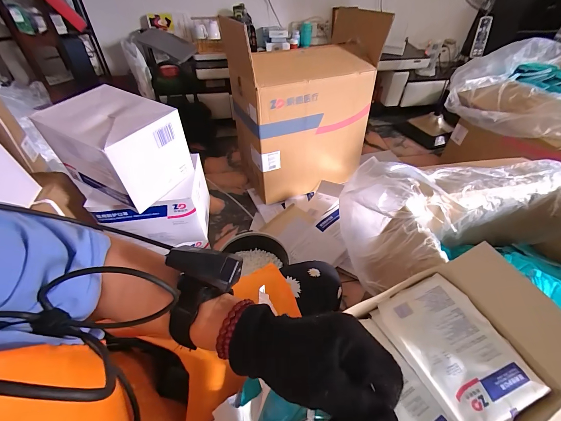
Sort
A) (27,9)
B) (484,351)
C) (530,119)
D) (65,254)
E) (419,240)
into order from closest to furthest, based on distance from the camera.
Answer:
(65,254)
(484,351)
(419,240)
(530,119)
(27,9)

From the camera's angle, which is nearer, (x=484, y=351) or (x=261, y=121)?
(x=484, y=351)

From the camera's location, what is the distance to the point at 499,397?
324mm

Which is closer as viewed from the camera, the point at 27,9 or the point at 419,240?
the point at 419,240

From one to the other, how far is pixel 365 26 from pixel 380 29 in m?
0.064

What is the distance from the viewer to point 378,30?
111.4 cm

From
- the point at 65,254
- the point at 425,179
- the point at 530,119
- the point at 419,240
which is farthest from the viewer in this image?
the point at 530,119

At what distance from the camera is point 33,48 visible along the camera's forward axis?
1.270m

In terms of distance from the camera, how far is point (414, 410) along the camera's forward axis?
1.102ft

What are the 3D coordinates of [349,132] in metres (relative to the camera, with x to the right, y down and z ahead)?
(0.316, -0.358, 1.250)

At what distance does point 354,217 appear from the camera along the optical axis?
30.14 inches

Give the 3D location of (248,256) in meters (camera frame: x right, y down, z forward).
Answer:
(-0.112, 0.164, 0.967)

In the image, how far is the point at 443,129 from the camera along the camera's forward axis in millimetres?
1746

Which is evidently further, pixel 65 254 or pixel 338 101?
pixel 338 101

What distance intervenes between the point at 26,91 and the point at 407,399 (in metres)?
1.910

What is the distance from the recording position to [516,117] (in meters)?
1.018

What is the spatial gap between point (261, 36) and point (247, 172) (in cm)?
82.8

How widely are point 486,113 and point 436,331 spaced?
1049 millimetres

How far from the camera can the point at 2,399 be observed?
16.0cm

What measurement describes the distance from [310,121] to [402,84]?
1.118 m

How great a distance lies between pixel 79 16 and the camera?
1270 millimetres

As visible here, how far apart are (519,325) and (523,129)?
0.979 metres

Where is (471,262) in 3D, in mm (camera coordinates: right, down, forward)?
(282, 76, 403)
